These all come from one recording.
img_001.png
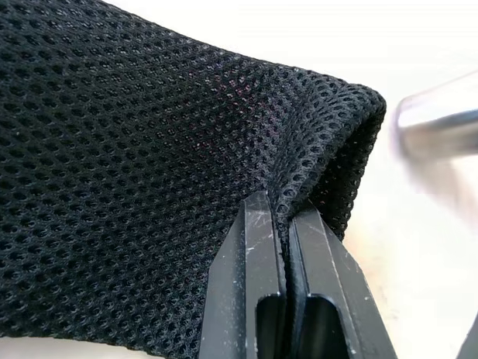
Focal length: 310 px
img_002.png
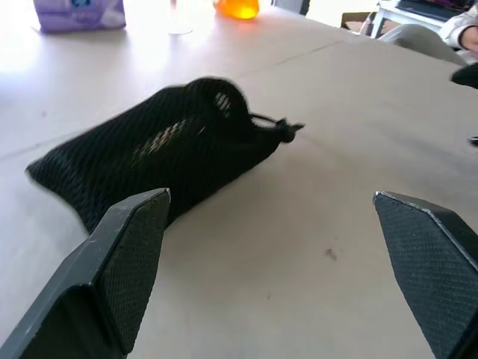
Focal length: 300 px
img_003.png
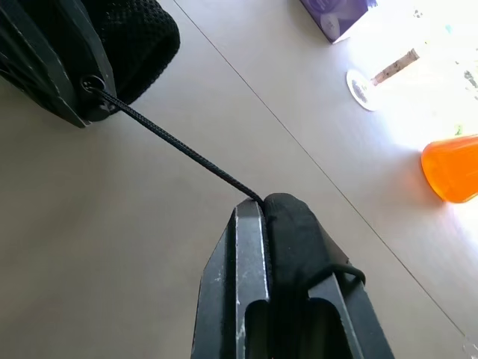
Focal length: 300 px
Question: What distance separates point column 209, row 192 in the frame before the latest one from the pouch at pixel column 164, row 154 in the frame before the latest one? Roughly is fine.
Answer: Roughly 4 centimetres.

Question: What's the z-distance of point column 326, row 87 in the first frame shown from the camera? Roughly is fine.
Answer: Roughly 9 centimetres from the viewpoint.

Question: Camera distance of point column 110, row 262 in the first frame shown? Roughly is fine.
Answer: The depth is 8 centimetres.

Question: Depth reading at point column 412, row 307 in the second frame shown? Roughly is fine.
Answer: It's 8 centimetres away.

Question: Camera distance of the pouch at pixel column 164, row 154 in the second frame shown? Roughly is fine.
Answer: It's 17 centimetres away.

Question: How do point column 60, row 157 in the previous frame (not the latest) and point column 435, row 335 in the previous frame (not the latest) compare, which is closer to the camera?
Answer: Point column 435, row 335 in the previous frame (not the latest), by the look of it.

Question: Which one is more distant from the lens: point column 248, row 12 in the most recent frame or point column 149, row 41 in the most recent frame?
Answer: My answer is point column 248, row 12 in the most recent frame.

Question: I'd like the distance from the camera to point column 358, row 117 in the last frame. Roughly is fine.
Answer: I'd estimate 40 centimetres.

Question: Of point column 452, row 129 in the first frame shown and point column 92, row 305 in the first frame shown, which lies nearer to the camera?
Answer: Pretty sure it's point column 92, row 305 in the first frame shown.

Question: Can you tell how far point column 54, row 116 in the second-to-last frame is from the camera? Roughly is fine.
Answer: Close to 23 centimetres.

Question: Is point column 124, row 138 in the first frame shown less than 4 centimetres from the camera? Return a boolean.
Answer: False

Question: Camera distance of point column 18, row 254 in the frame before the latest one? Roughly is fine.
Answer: It's 14 centimetres away.

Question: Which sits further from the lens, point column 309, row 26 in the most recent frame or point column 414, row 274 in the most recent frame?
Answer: Farther: point column 309, row 26 in the most recent frame

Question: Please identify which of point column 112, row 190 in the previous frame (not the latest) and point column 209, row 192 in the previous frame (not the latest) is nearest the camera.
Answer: Point column 112, row 190 in the previous frame (not the latest) is closer.

